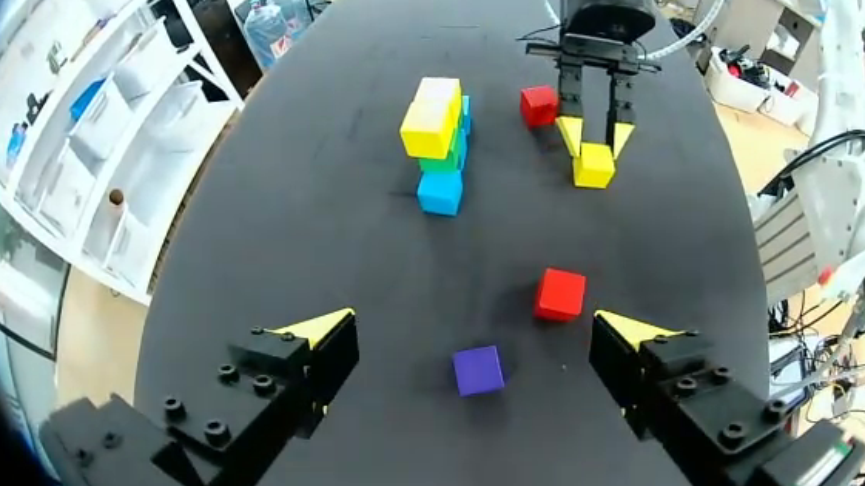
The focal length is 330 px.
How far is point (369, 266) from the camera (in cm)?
26.3
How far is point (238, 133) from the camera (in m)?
0.36
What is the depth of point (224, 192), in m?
0.31
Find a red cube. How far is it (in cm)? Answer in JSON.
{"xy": [538, 105], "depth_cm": 31.3}
